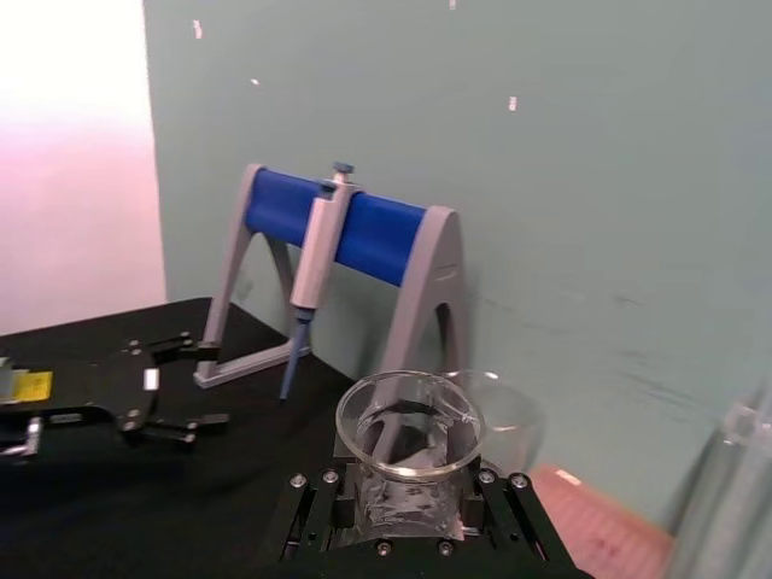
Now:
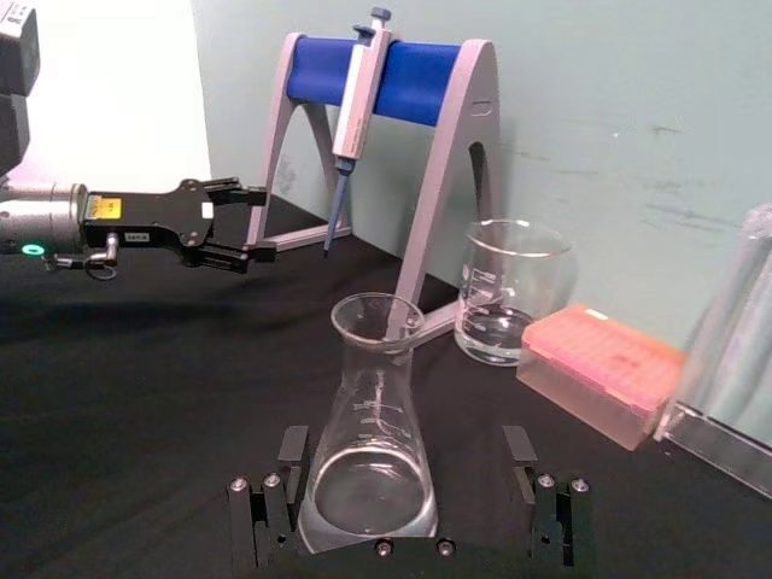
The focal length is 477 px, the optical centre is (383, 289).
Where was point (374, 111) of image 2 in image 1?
[336, 260]
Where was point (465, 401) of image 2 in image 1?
out of view
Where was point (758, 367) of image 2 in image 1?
[740, 551]
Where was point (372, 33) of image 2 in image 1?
[334, 187]
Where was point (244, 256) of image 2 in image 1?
[190, 437]
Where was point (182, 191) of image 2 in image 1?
[124, 354]
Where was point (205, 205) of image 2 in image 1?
[149, 373]
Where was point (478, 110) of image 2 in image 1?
[443, 273]
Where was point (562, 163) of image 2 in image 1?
[527, 316]
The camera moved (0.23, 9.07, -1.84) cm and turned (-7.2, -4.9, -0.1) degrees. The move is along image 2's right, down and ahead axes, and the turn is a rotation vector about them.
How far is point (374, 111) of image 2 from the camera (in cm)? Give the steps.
In image 1: (336, 260)
Lens distortion: small
Corrected for the turn = (336, 260) rotated by (7.2, 4.9, 0.1) degrees = (377, 199)
Parallax in y = 199 - 111 = 88 px
Pixels from centre = 199 - 289 = -90 px
Depth = (focal length * move down - pixels from centre * move ahead) / parallax = (477 * 9.07 - (-90) * (-1.84)) / 88 = (4326.39 - 165.6) / 88 = 4160.79 / 88 = 47.3 cm
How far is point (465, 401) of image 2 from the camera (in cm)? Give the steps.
In image 1: out of view, so can't triangulate
Estimated depth ~ 40.4 cm
